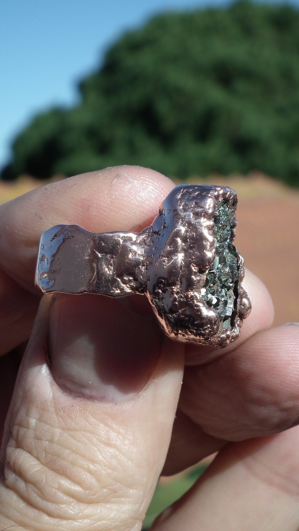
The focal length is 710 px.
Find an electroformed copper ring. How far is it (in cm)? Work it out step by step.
Pixel: (162, 264)
Opposite edges: (39, 253), (243, 272)
Size in pixels = sqrt((243 - 39)^2 + (272 - 253)^2) = 205 px
True size: about 2.9 cm
Distance = focal length * true size / size in pixels = 710 * 2.9 / 205 = 10.0 cm
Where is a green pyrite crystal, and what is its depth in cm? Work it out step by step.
Pixel: (223, 270)
Opposite edges: (222, 328), (223, 200)
Size in pixels = sqrt((223 - 222)^2 + (328 - 200)^2) = 128 px
True size: about 1.9 cm
Distance = focal length * true size / size in pixels = 710 * 1.9 / 128 = 10.5 cm
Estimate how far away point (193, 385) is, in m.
0.130
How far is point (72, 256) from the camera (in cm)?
10.0
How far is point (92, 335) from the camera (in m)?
0.103
